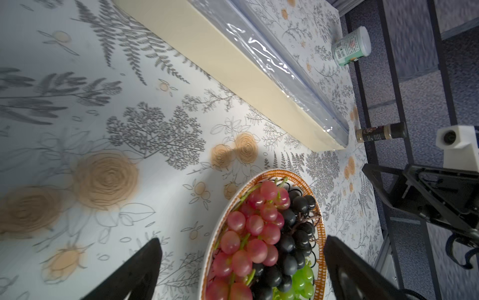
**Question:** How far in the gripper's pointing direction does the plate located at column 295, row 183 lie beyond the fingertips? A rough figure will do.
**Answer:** 121 mm

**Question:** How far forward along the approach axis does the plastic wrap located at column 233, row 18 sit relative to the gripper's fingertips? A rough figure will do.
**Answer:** 122 mm

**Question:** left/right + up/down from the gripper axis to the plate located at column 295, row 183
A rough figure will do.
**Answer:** Right: 72 mm / down: 54 mm

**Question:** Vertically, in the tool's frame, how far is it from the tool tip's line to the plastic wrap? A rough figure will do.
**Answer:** Up: 118 mm

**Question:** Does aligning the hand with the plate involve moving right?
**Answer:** Yes

